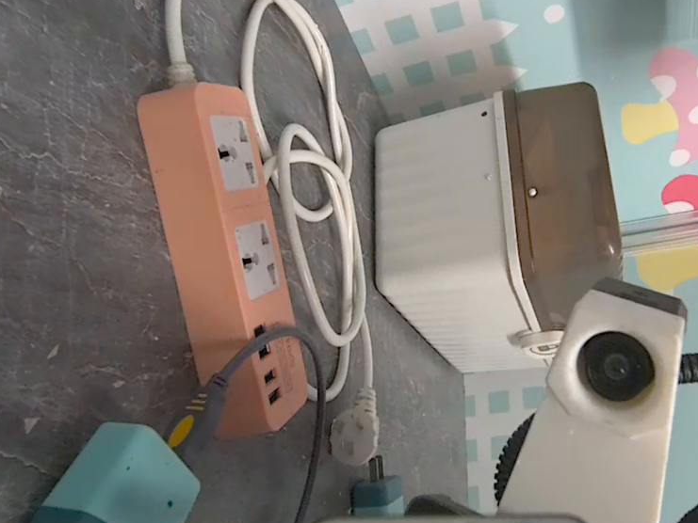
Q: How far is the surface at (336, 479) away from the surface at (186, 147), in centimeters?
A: 24.5 cm.
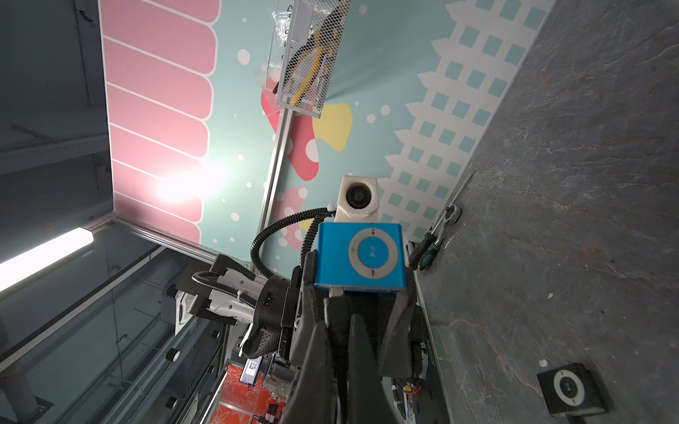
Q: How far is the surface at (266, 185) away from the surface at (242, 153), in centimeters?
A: 10.7 cm.
